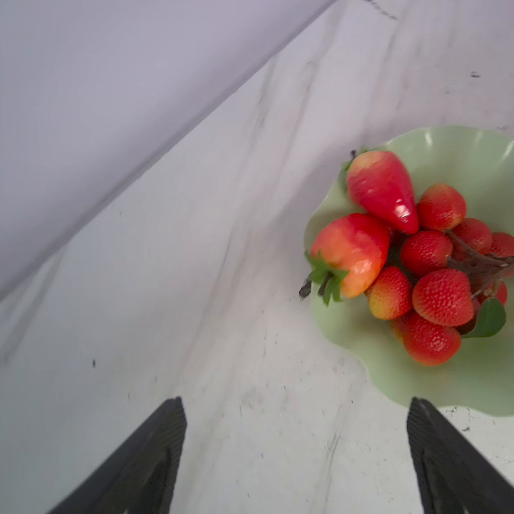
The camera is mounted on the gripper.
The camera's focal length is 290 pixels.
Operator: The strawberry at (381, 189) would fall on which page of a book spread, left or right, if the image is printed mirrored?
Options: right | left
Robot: left
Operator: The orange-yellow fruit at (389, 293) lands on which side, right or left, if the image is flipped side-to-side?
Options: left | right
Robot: left
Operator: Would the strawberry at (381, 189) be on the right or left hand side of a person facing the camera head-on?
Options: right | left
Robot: left
